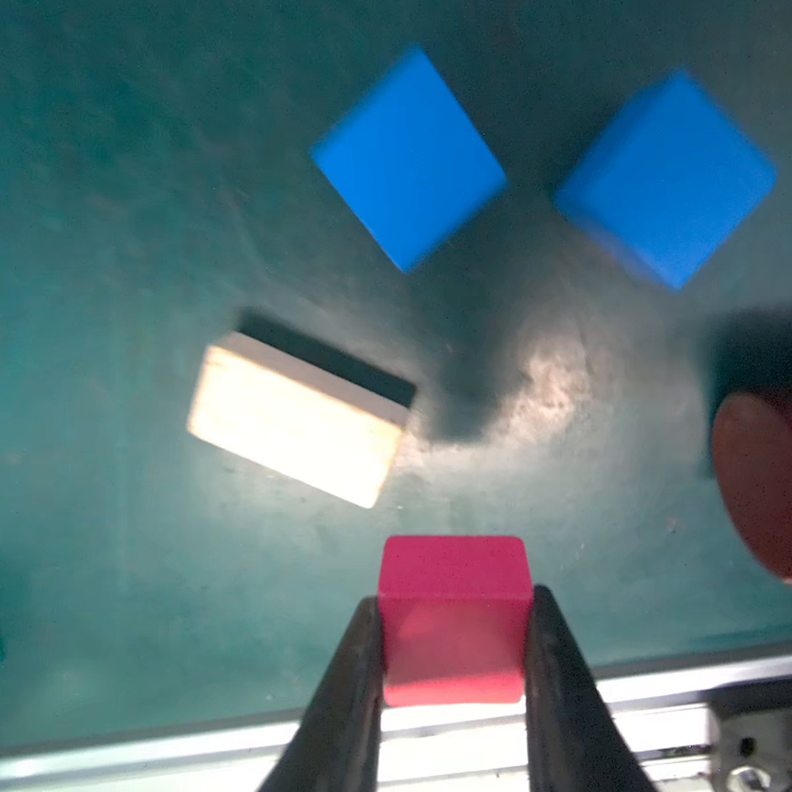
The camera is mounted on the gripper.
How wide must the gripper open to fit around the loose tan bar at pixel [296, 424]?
3.2 centimeters
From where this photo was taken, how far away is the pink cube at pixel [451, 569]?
9.0 centimeters
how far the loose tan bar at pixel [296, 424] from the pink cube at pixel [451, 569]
6.4 centimeters
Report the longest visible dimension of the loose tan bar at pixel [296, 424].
6.0 centimeters
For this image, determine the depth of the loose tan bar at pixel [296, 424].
13.0 centimeters
